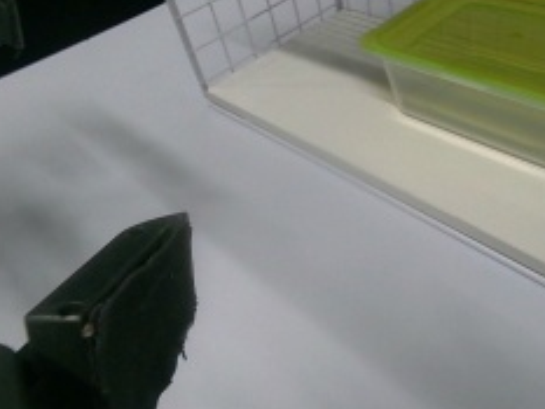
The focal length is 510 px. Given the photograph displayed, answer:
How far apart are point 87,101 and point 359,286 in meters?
0.320

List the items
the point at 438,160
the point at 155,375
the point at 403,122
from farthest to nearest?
the point at 403,122, the point at 438,160, the point at 155,375

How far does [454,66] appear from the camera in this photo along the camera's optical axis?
262mm

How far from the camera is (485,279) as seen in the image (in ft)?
0.774

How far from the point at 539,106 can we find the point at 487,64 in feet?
0.157

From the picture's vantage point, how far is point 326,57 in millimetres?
402

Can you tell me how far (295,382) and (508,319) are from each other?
3.94 inches

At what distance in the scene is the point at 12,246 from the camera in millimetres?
341

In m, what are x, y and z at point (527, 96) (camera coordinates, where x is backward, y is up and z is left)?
(-0.229, 0.051, -0.121)

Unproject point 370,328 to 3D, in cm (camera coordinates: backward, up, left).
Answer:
(-23.3, -5.8, -4.6)

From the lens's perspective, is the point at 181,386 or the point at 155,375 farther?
the point at 181,386

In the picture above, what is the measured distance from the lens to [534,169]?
26.1 centimetres

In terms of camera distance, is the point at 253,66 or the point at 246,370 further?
the point at 253,66

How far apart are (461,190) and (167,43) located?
0.360 metres

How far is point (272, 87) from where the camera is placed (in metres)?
0.386

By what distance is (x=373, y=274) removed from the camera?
0.256m

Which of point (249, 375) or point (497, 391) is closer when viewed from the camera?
point (497, 391)

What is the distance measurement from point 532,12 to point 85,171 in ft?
1.040

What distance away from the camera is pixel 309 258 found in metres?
0.274

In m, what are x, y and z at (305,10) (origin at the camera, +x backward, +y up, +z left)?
(-0.490, 0.185, -0.033)

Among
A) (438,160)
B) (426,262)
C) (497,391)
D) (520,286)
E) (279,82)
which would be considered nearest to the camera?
(497,391)

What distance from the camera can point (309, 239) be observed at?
0.284 m

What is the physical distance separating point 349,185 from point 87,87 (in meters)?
0.291
